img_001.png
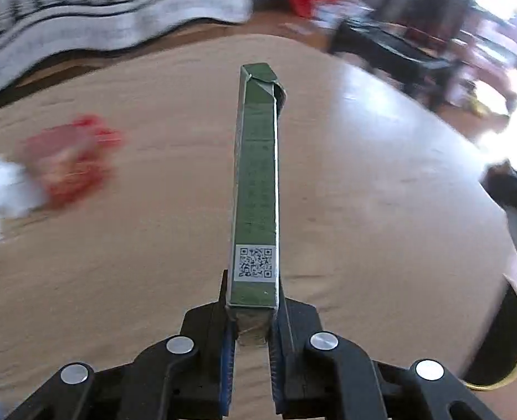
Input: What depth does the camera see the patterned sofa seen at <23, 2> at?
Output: About 60.4 centimetres
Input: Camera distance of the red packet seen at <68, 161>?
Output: About 26.0 centimetres
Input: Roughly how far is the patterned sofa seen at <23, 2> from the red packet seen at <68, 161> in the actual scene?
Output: About 75.3 centimetres
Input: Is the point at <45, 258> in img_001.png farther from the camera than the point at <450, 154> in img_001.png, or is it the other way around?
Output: The point at <450, 154> in img_001.png
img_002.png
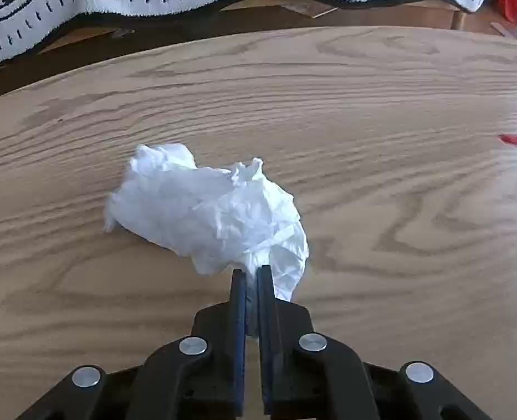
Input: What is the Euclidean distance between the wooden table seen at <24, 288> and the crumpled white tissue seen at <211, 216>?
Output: About 11.6 centimetres
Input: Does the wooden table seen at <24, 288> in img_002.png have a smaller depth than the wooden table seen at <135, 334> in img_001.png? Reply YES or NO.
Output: YES
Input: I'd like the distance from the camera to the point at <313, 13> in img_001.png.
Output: About 195.7 centimetres
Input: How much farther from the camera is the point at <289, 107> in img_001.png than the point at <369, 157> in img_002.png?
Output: 19.9 centimetres
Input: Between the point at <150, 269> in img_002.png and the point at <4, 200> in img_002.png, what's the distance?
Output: About 12.0 centimetres
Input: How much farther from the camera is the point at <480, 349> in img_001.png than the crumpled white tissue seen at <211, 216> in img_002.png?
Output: 8.8 centimetres
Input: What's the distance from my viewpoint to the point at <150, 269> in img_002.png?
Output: About 15.5 centimetres
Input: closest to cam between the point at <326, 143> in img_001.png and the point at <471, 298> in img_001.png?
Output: The point at <471, 298> in img_001.png
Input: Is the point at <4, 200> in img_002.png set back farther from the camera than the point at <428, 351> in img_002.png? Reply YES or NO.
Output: YES
